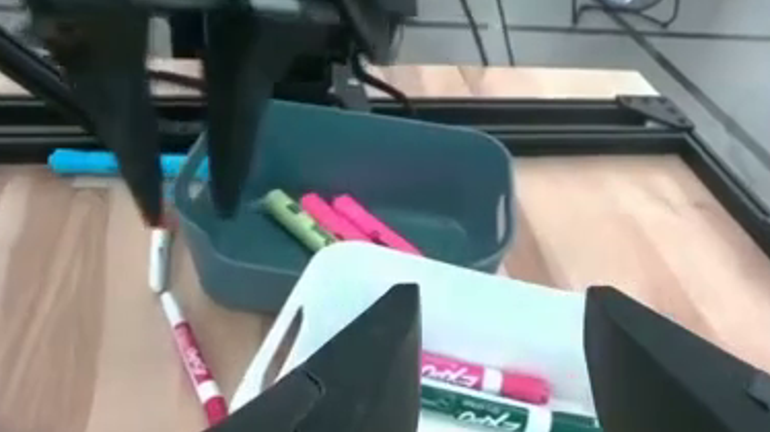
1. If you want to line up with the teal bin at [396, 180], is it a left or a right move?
left
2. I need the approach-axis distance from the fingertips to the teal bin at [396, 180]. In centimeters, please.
~36.4 centimeters
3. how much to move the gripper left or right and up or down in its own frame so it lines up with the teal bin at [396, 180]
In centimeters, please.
4.5 centimeters to the left / 10.8 centimeters down
